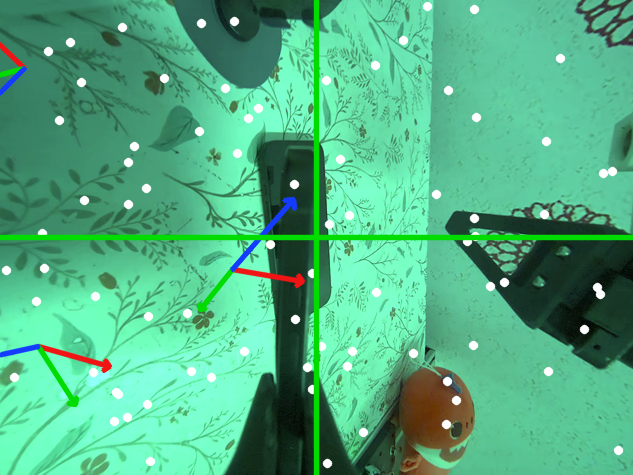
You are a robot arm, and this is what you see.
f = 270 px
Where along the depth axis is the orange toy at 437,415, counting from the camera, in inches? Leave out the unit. 16
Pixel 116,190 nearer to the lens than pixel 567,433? Yes.
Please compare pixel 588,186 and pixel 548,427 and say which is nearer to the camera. pixel 588,186
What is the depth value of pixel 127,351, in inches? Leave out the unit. 5
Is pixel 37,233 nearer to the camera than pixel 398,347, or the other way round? pixel 37,233
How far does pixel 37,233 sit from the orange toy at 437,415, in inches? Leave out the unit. 19
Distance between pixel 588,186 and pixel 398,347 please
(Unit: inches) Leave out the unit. 14
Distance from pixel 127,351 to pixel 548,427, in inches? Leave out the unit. 26
